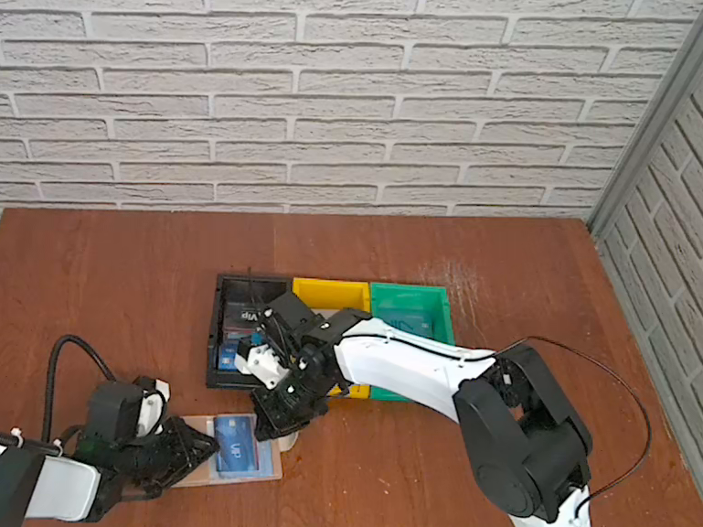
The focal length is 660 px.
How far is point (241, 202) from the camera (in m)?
1.258
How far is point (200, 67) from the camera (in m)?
1.044
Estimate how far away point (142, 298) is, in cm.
113.4
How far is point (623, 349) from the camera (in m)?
1.079
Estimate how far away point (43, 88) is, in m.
1.066
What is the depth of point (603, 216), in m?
1.248
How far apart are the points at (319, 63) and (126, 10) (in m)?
0.303
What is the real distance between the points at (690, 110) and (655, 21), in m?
0.153
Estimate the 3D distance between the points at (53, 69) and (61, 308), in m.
0.386
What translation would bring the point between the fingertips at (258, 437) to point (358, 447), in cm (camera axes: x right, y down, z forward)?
14.6, 1.6, 0.7
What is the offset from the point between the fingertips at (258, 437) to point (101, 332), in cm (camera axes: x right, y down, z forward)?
-25.5, -14.3, 12.7
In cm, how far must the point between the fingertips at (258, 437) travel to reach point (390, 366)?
34.2
